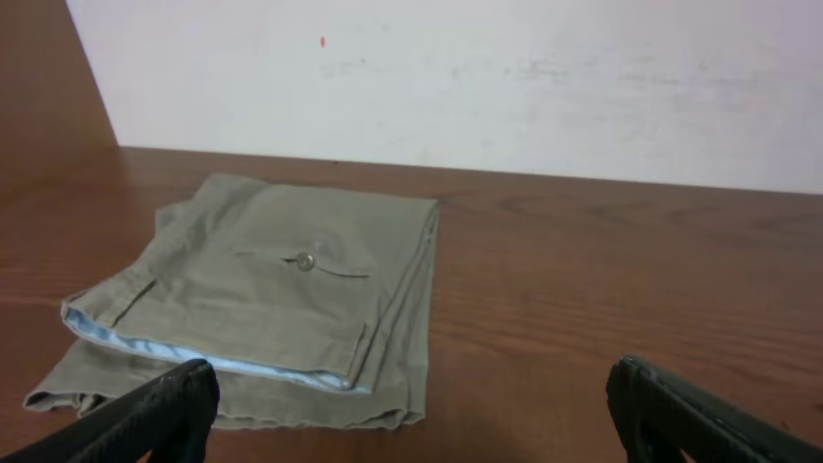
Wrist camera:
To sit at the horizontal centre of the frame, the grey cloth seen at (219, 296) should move right.
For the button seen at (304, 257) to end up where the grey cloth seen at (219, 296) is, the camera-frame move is 0.055 m to the left, 0.028 m down and 0.045 m back.
